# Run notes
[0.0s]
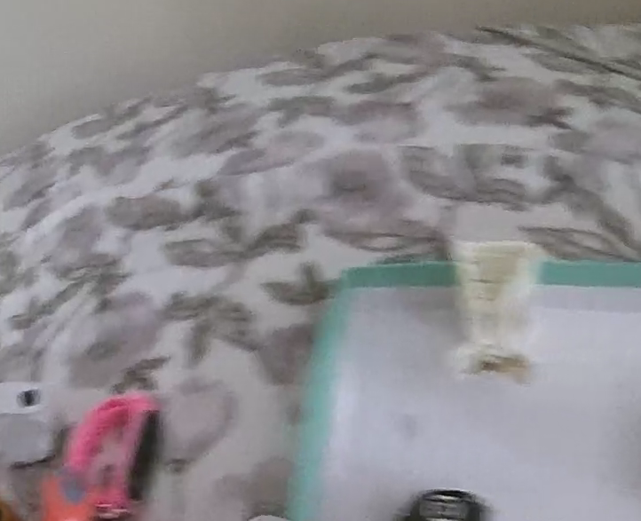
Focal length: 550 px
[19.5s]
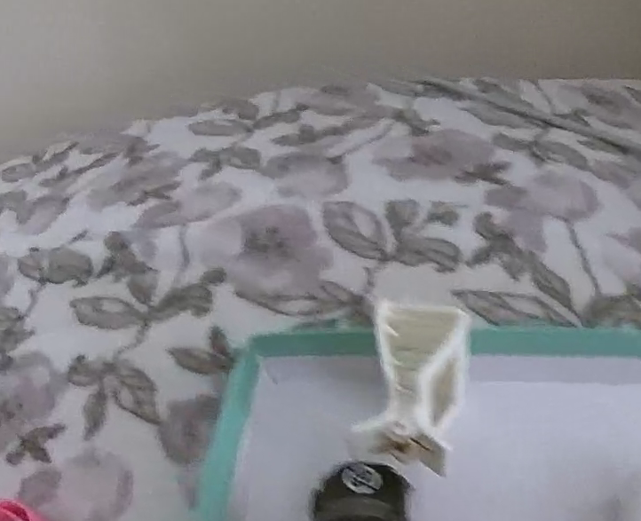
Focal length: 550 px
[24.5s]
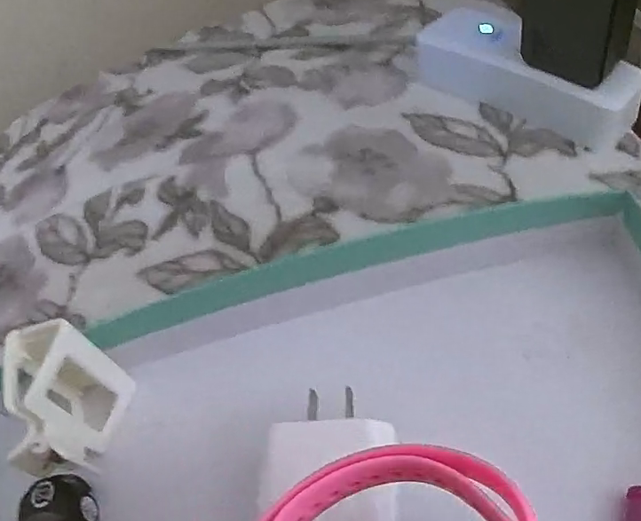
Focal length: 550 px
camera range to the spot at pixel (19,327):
10 inches
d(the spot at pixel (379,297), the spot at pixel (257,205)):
3 inches
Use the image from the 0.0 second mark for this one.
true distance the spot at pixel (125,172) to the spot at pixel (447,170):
10 inches
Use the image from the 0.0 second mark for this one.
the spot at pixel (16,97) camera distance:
22 inches
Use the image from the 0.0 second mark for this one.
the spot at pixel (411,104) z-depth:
15 inches
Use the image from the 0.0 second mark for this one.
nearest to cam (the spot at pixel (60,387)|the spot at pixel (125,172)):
The spot at pixel (60,387)
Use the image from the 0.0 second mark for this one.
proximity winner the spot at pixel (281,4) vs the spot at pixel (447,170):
The spot at pixel (447,170)
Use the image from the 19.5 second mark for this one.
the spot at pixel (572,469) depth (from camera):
7 inches
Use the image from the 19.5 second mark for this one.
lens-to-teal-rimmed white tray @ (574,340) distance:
8 inches
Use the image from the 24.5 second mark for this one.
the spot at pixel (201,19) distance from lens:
18 inches
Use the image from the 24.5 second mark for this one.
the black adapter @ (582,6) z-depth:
8 inches
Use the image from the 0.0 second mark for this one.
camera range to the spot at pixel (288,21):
19 inches
